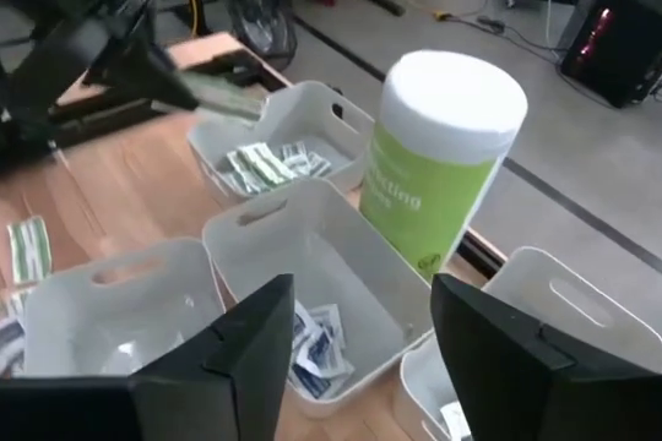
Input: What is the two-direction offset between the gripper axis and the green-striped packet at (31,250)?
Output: left: 328 mm, then down: 120 mm
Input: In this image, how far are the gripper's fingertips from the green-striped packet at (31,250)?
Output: 448 mm
